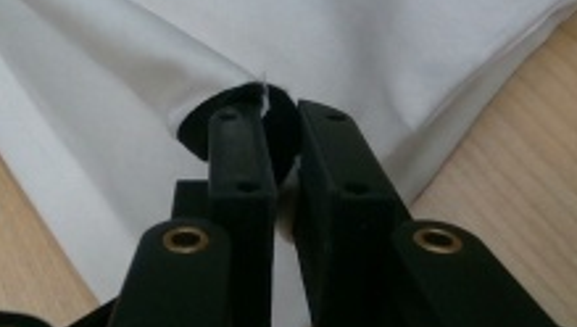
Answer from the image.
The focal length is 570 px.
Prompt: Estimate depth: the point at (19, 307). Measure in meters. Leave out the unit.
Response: 0.15

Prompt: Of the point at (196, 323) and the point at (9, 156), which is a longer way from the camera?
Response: point at (9, 156)

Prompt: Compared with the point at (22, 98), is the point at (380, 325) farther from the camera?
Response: no

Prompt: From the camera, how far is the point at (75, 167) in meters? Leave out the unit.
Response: 0.17

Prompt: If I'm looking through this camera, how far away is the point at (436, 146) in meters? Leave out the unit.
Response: 0.17

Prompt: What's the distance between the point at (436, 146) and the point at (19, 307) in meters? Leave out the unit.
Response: 0.12

